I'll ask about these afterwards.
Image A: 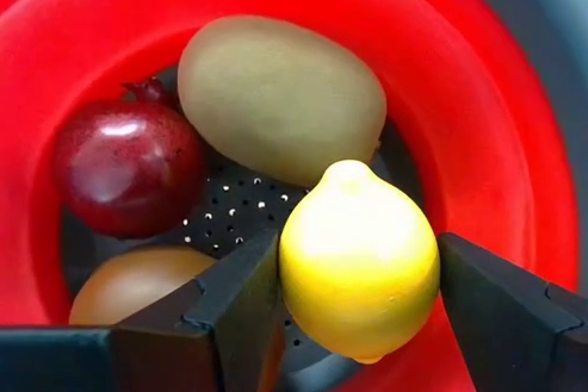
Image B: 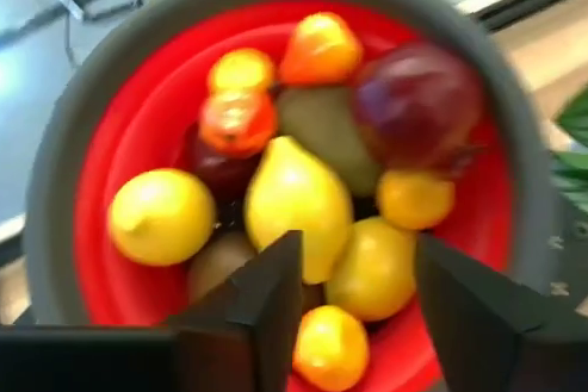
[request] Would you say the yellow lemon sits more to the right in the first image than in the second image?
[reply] Yes
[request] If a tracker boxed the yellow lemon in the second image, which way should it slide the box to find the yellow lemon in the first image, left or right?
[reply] Right
